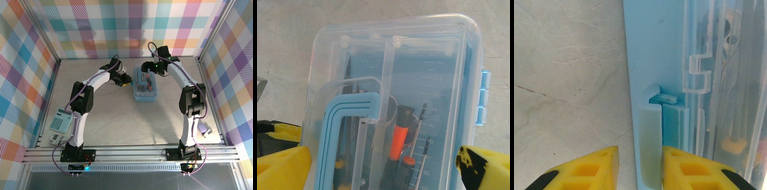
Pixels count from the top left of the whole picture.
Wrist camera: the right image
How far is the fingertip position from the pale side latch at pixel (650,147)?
1.6 cm
